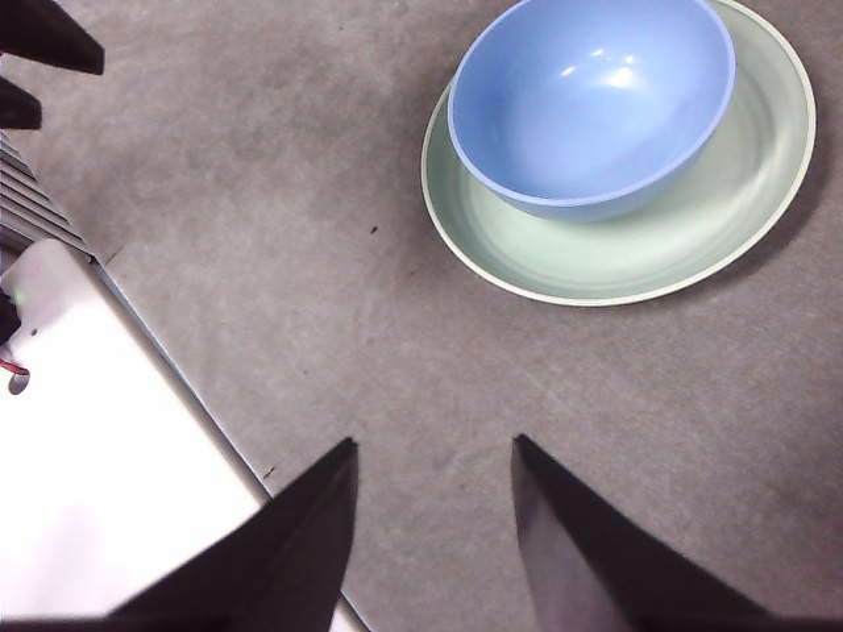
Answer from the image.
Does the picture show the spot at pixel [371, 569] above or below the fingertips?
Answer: In the picture, the spot at pixel [371, 569] is below the fingertips.
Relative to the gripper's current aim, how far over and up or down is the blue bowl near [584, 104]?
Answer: To line the gripper up with the blue bowl near [584, 104], it should move 88 millimetres right and 60 millimetres up.
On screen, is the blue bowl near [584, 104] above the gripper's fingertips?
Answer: Yes.
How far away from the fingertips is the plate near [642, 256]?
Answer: The straight-line distance between the gripper tips and the plate near [642, 256] is 213 millimetres.
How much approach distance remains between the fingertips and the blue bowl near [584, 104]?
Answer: The axial distance from the jaws to the blue bowl near [584, 104] is 263 millimetres.
